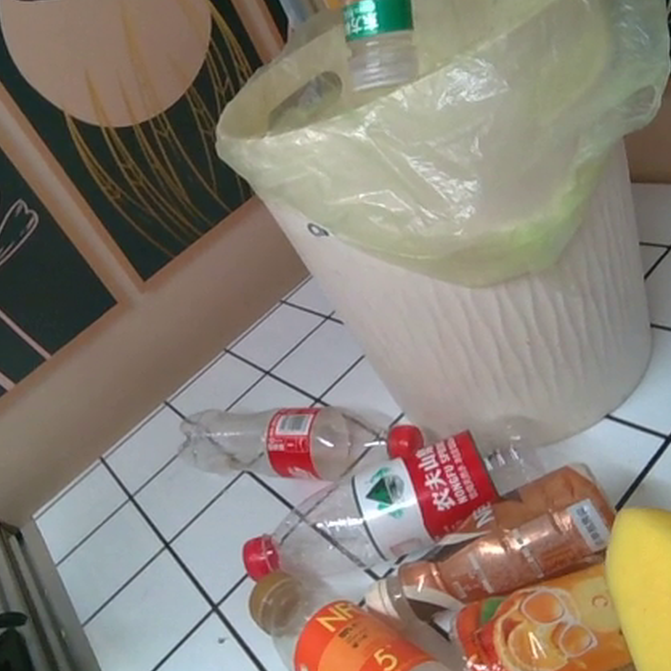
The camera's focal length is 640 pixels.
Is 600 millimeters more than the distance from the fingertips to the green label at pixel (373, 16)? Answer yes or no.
yes
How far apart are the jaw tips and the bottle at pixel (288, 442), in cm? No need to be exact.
44 centimeters
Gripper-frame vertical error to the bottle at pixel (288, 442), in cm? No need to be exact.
down by 26 centimeters
